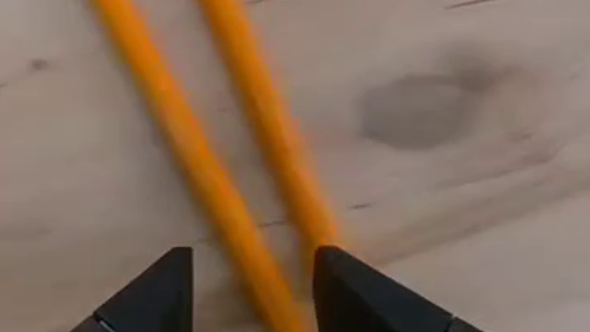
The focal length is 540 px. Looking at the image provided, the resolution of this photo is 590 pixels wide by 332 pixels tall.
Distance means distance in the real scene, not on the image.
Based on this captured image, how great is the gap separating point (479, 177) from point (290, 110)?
0.148ft

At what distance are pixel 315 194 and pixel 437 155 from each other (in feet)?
0.097

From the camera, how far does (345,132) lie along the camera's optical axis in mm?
123

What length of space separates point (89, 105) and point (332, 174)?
0.055 metres

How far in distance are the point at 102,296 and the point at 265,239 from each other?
1.49 inches

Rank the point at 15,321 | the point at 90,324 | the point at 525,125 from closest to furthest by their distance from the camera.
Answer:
the point at 90,324
the point at 15,321
the point at 525,125

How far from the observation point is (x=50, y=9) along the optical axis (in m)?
0.112

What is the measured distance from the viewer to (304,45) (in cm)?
12.2

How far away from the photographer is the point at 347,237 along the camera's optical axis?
4.82 inches

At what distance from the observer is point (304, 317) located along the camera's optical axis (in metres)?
0.119

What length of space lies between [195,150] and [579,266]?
0.091m

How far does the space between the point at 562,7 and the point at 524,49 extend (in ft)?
0.043

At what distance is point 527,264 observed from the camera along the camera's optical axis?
130 millimetres

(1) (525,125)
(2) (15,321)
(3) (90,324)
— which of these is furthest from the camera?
(1) (525,125)

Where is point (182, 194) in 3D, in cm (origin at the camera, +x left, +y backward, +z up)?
(2.5, -11.6, -0.6)

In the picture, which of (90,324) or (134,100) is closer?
(90,324)

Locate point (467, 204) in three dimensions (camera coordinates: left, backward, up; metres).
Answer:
(-0.038, -0.128, -0.009)

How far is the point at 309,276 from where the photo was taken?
12.0cm

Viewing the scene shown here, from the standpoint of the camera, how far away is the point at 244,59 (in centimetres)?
11.5

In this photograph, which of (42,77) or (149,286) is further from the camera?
(42,77)

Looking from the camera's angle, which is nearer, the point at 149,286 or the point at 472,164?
the point at 149,286

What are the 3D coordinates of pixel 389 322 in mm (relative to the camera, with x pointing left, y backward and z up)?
(-12, -74, -21)

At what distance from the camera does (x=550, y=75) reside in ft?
0.432
